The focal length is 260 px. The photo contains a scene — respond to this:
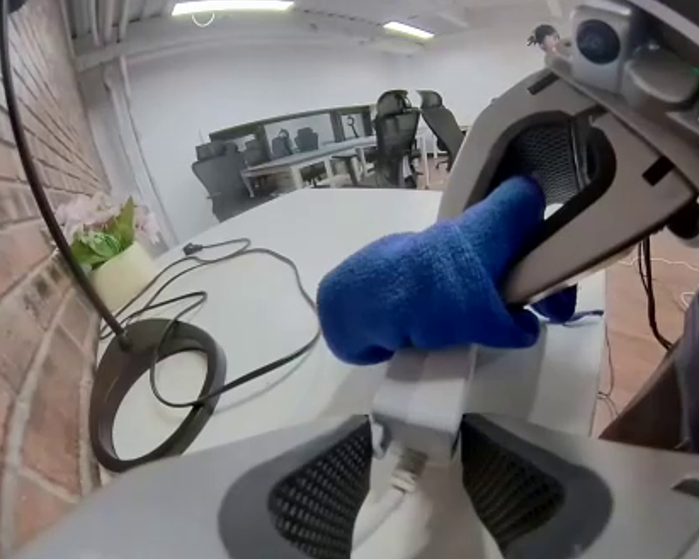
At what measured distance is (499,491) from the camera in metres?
0.05

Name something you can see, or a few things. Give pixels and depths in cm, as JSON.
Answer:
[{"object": "white power strip", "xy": [427, 381], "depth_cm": 8.6}]

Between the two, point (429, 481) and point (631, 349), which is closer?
point (429, 481)

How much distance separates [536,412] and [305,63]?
511.5cm

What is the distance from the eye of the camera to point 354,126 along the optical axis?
4365 millimetres

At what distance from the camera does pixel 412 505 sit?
0.301 ft

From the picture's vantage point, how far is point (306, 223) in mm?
483

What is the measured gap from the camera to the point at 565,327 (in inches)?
5.55

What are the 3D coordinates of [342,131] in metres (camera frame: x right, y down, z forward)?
(-0.211, -2.632, 4.325)

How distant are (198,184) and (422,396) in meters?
3.98

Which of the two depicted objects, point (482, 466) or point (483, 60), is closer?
point (482, 466)

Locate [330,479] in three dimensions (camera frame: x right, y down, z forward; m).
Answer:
(-0.008, 0.056, 0.062)

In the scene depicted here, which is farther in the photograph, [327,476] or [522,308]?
[522,308]

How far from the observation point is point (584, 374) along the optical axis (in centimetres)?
10.8

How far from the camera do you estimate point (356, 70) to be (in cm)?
409.8

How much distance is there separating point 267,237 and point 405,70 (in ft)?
19.46

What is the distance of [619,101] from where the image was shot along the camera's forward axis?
0.209 ft

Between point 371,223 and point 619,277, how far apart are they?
5.532 feet
